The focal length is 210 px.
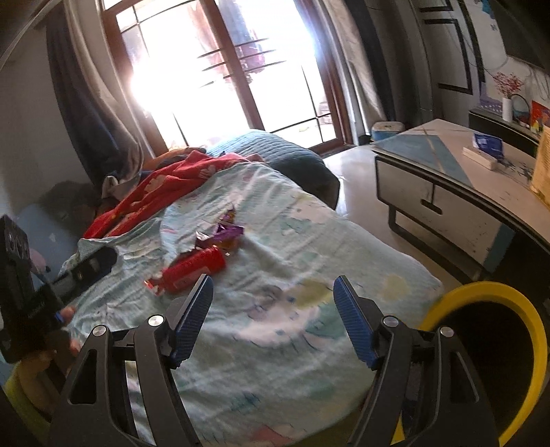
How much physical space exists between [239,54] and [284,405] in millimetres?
1942

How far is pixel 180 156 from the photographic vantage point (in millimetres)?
1092

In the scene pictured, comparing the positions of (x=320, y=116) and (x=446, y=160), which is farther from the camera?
(x=320, y=116)

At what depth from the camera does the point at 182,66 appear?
118.6 cm

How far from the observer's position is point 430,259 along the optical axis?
75.0cm

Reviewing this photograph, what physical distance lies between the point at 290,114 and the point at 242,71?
0.590m

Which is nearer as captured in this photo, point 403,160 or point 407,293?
point 407,293

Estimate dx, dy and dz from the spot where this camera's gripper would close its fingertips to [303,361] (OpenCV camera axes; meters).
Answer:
(0.026, 0.085, 0.031)

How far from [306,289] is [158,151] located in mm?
1669

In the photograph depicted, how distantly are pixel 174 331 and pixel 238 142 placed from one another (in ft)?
4.293

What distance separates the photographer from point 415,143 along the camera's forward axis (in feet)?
2.285

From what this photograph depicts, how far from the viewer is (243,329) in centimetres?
20.0

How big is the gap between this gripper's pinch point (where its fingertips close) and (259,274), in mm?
134

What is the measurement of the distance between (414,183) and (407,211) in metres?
0.155

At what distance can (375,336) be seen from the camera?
0.068 meters

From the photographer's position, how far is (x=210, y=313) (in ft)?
0.758

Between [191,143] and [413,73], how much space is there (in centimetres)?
214.6

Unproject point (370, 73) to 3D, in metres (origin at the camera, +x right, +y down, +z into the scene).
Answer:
(0.790, -1.248, 1.256)

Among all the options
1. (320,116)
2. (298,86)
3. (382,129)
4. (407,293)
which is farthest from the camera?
(320,116)

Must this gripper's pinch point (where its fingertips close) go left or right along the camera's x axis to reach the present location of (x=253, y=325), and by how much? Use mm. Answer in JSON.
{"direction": "left", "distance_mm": 22}

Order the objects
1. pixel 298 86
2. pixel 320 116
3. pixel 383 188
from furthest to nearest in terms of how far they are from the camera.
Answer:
pixel 320 116, pixel 298 86, pixel 383 188

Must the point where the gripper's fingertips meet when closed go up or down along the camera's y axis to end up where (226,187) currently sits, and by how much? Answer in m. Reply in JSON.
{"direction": "up", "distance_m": 0.127}

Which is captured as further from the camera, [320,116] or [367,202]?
[320,116]

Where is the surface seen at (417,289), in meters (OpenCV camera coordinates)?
(0.153, 0.068, 0.179)

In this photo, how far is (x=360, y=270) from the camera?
217mm

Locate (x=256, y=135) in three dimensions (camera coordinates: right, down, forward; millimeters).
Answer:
(-102, -536, 1176)

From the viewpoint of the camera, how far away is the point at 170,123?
1392mm
